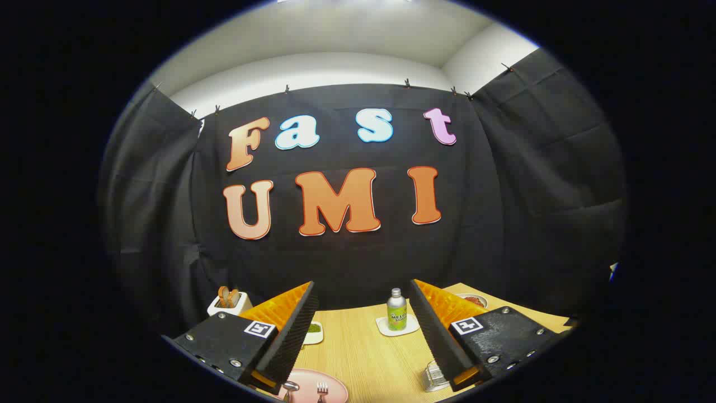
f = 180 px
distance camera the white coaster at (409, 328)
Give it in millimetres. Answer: 445mm
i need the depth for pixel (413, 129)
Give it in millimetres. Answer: 793mm
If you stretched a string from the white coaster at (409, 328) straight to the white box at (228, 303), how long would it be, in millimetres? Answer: 572mm
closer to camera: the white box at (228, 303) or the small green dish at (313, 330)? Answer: The white box
